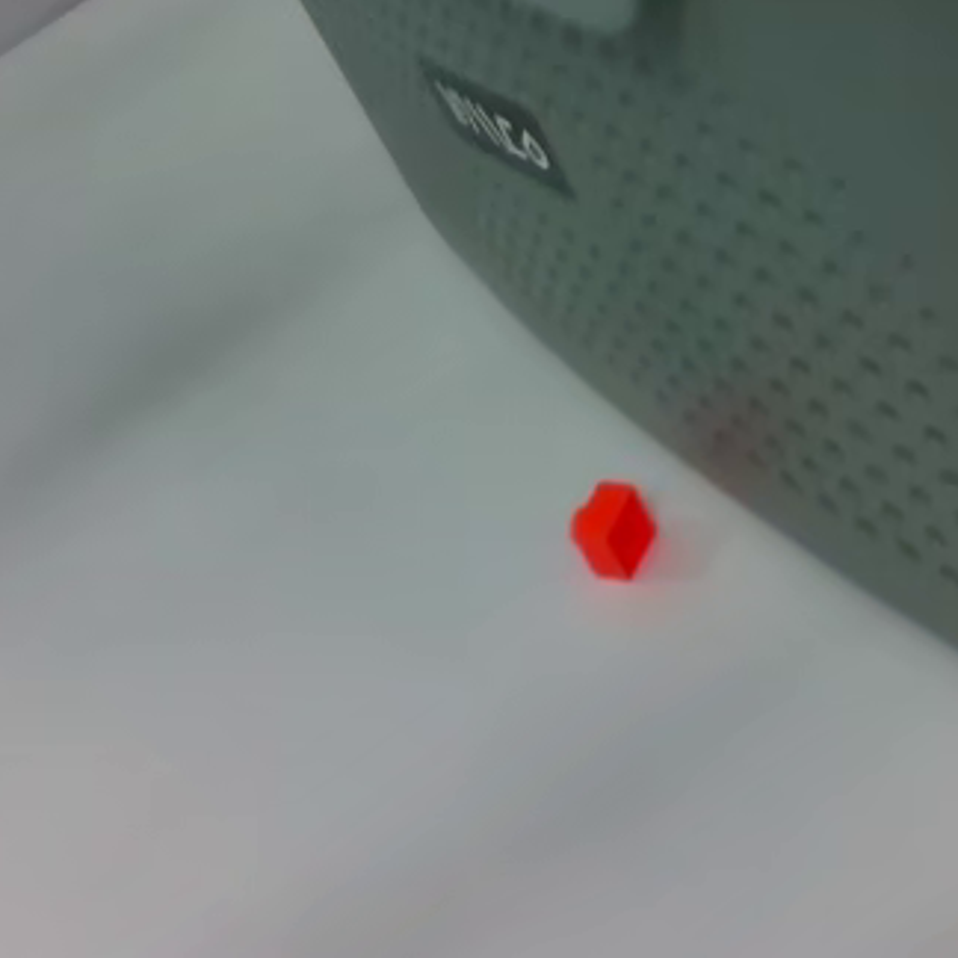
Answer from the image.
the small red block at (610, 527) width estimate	0.018 m.
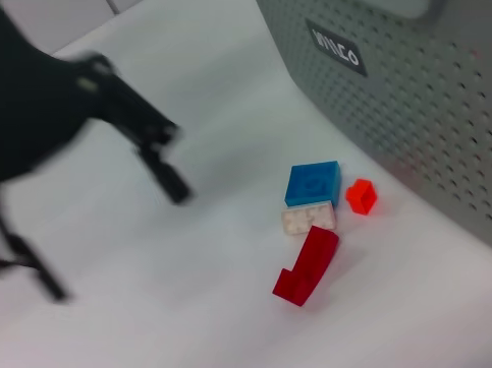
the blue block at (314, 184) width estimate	0.033 m.
